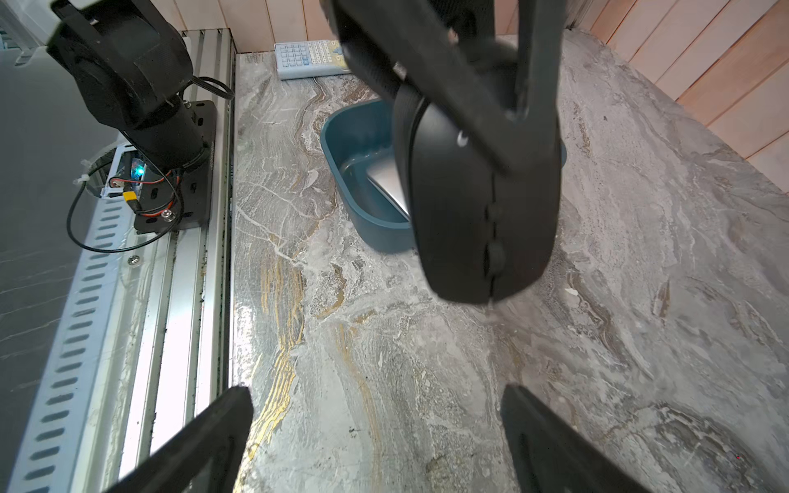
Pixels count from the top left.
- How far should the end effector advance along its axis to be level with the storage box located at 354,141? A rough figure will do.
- 29 centimetres
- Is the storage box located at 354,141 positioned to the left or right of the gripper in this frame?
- left
